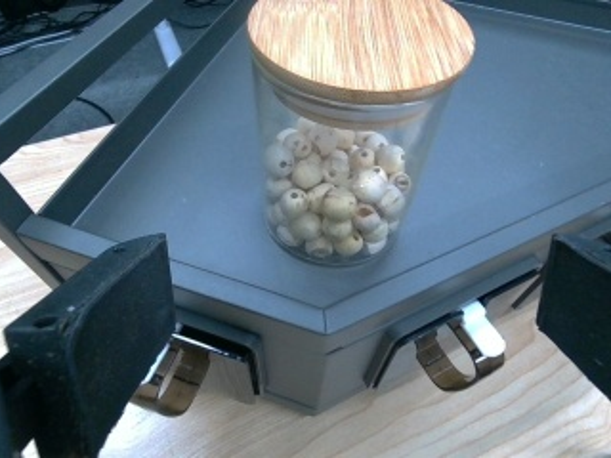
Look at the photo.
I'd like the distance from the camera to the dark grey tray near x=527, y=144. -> 8.0 inches
